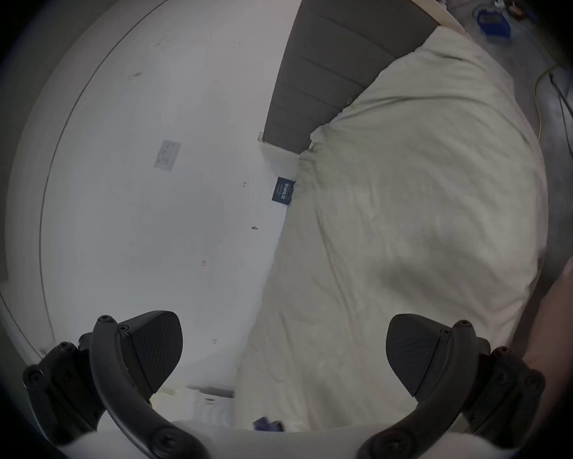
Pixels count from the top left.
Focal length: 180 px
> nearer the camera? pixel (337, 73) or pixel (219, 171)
pixel (337, 73)
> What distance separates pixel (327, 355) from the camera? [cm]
35.6 cm
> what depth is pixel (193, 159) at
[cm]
113.4 cm
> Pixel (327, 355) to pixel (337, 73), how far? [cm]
75.7 cm
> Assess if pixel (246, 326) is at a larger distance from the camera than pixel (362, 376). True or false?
true
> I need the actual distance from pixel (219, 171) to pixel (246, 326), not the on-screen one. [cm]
115.8 cm
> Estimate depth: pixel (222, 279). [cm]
121.8 cm
